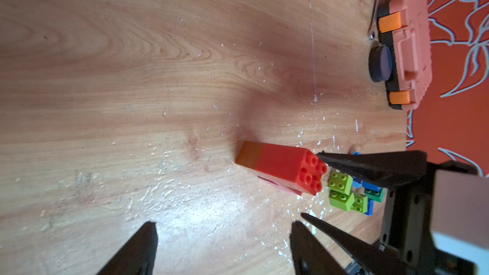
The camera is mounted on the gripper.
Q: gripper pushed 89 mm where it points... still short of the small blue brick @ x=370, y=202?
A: Yes.
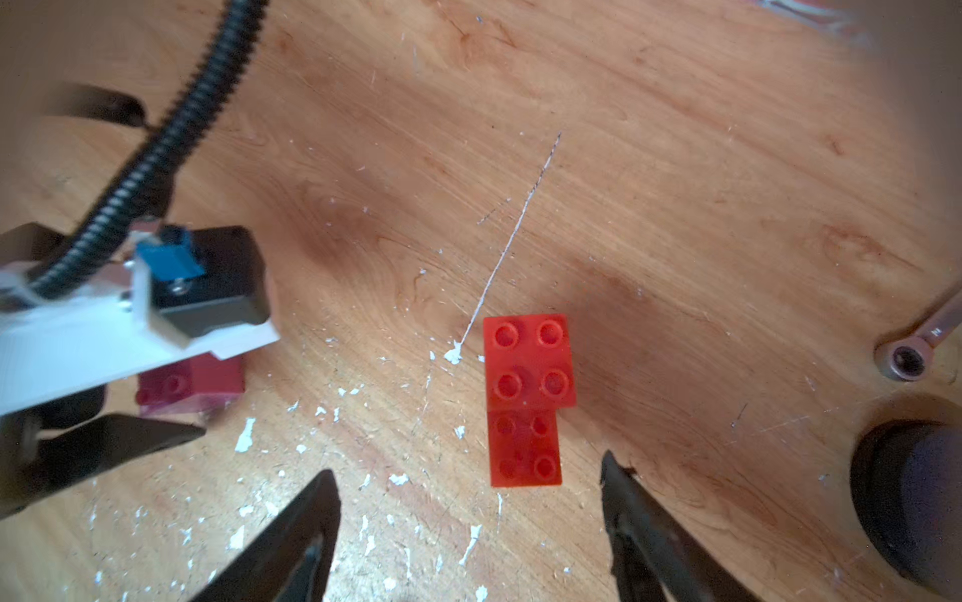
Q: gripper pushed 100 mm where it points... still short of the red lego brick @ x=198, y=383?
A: No.
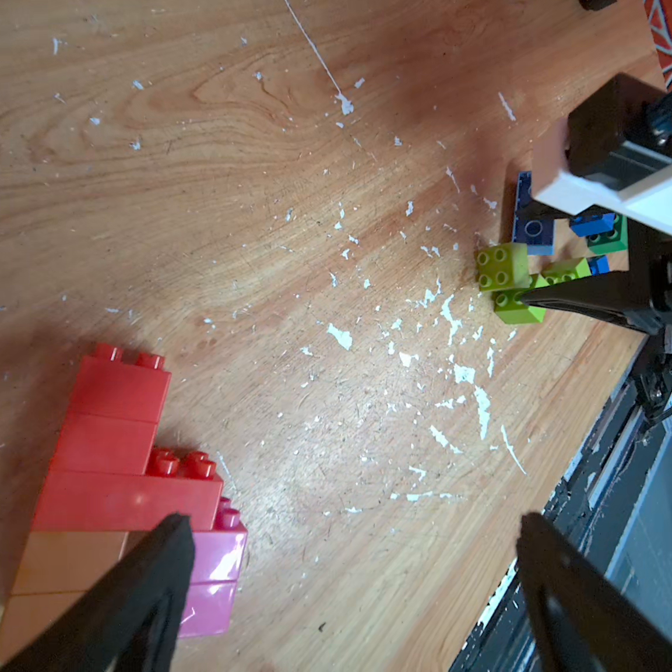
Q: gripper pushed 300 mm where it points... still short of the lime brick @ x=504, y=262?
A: No.
